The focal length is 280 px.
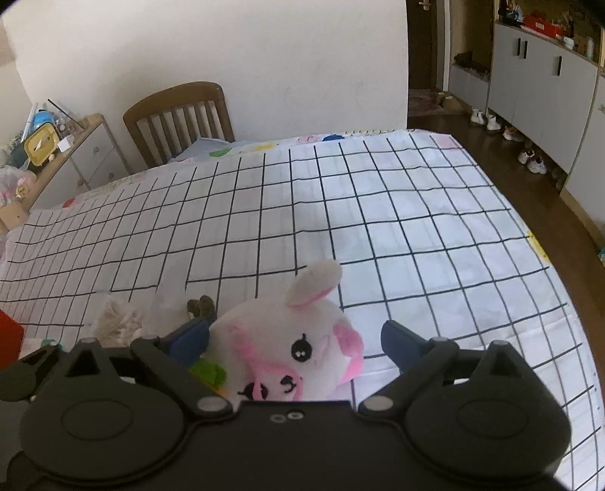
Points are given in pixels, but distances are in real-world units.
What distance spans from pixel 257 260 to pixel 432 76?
2887 millimetres

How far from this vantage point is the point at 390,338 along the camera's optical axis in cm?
11.3

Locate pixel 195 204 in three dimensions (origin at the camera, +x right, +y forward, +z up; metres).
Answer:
(-0.136, 0.360, 0.072)

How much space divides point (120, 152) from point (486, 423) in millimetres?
1370

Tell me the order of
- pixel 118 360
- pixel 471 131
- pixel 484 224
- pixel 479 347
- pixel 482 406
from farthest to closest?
pixel 471 131 > pixel 484 224 > pixel 479 347 > pixel 118 360 > pixel 482 406

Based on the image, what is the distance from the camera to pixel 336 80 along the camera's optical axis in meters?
0.932

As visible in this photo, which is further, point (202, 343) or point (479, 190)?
point (479, 190)

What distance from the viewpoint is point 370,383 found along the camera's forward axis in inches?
7.49

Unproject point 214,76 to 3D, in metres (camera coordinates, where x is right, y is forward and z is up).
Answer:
(-0.306, 0.867, 0.681)

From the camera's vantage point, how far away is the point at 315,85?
0.944 m

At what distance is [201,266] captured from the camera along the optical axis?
0.289m

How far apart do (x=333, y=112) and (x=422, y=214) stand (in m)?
0.933

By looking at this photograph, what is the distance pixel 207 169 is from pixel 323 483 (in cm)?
44.0

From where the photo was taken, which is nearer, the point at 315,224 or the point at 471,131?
the point at 315,224

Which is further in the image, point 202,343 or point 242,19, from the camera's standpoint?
point 242,19

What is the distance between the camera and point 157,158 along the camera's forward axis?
1.048 m

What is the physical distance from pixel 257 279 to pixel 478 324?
0.681 feet

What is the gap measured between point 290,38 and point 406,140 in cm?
75.8

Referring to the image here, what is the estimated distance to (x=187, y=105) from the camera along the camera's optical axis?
87.2cm

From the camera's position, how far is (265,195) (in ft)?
1.137

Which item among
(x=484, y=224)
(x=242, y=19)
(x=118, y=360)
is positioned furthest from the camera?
(x=242, y=19)

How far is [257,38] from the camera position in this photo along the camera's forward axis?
2.545 feet

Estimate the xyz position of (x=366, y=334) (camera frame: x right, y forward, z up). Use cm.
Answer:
(5.6, 21.6, -6.1)
